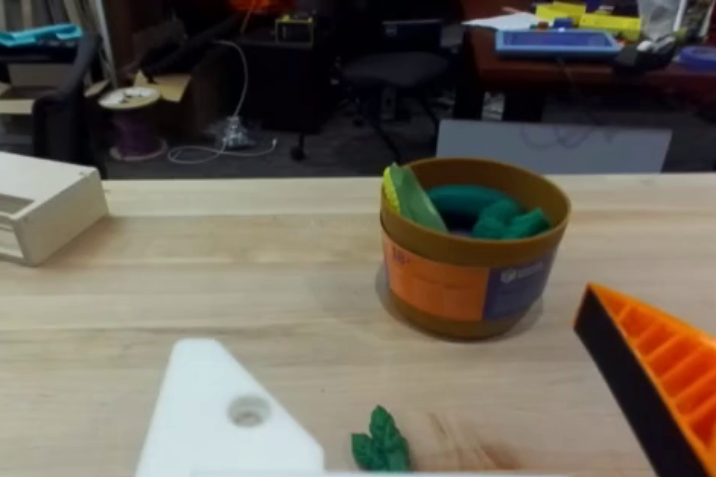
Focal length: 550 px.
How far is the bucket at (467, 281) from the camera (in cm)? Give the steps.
Actual size: about 12.1 cm
Opposite edges: (383, 244), (555, 253)
Apparent size = sqrt((555 - 383)^2 + (253 - 244)^2) = 172 px
Distance = focal length * actual size / apparent size = 550 * 12.1 / 172 = 38.7 cm
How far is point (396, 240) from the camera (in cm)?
41.1
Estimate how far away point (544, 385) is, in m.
0.393
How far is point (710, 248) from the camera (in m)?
0.533
